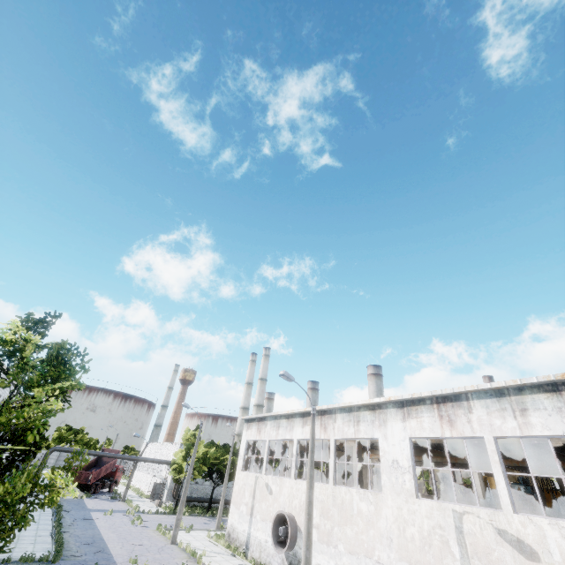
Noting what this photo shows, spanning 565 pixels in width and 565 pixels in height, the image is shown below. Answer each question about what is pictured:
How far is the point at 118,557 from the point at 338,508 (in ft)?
48.4

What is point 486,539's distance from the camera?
1114 cm

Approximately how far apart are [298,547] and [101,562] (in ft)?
39.6

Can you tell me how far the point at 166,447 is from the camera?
4988 cm

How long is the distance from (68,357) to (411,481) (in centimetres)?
1631

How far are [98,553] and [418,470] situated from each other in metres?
38.6

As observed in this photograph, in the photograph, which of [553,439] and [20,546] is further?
[20,546]

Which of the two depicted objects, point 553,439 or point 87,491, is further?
point 87,491

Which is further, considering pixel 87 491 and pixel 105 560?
pixel 87 491

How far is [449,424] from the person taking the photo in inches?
545

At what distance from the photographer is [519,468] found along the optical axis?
2455 cm

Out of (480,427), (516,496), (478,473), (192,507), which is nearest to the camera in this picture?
(480,427)

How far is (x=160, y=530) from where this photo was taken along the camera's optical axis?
1011 inches

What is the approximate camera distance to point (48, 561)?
1628 centimetres

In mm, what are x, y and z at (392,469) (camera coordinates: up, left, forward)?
(-10064, -5924, 15227)

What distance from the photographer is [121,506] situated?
35656 mm

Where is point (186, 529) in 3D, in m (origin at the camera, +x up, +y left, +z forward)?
(-23.56, 9.14, 26.97)

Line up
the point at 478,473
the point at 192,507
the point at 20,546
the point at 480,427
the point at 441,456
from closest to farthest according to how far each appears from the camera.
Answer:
the point at 480,427, the point at 478,473, the point at 20,546, the point at 441,456, the point at 192,507

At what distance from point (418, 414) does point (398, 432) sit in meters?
1.60

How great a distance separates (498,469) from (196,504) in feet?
152

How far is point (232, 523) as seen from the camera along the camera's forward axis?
2447 cm

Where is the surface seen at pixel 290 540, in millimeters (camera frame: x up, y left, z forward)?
(-16625, -540, 18188)

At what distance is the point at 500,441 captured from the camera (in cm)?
1427
